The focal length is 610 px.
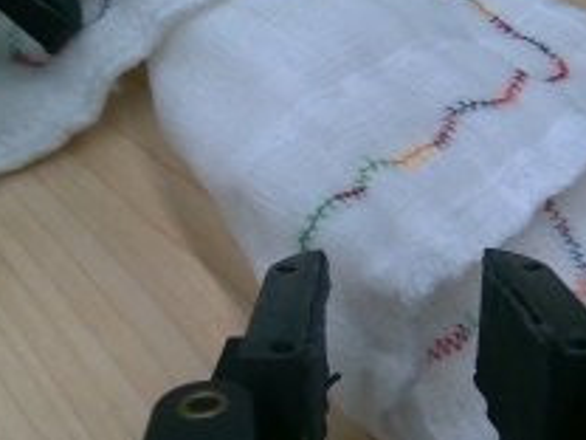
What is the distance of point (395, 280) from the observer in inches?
4.20

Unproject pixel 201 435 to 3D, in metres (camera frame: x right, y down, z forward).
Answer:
(-0.009, 0.022, 0.062)

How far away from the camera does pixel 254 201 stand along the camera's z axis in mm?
125

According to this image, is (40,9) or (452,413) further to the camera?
(40,9)

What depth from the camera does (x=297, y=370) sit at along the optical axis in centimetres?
6.9

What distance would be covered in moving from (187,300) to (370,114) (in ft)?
0.197

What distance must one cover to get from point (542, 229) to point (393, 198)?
5.0cm

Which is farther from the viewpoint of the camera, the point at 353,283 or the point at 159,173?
the point at 159,173

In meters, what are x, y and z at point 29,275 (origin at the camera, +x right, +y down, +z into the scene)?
(-0.061, 0.013, 0.149)

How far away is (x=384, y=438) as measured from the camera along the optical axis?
112 mm

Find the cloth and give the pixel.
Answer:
[421,131]

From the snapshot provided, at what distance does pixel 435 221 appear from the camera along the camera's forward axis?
0.121 metres

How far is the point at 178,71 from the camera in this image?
154 millimetres

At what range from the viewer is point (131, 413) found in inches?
5.16

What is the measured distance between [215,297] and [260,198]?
0.034m

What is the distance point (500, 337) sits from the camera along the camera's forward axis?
0.271 feet

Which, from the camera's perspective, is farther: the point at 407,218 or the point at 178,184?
the point at 178,184

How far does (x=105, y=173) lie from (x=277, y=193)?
0.206ft
